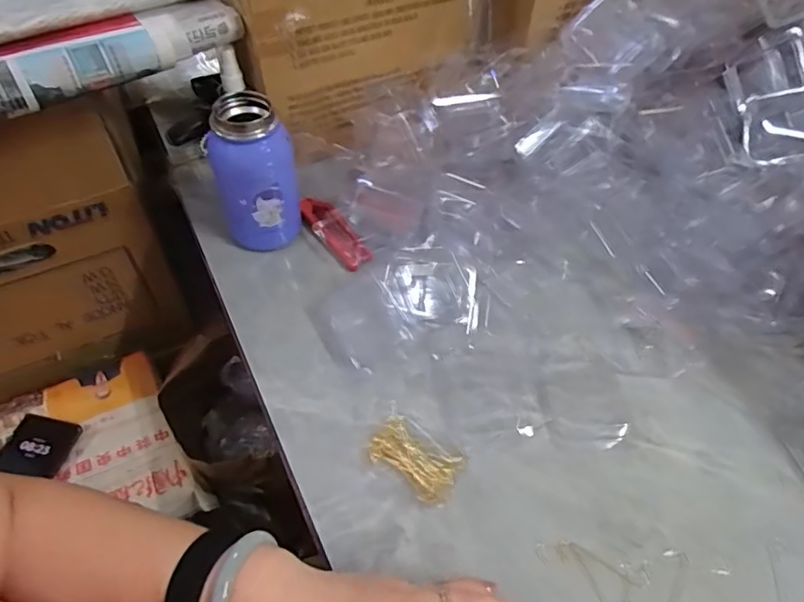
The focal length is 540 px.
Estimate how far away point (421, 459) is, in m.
0.41
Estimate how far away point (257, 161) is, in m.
0.49
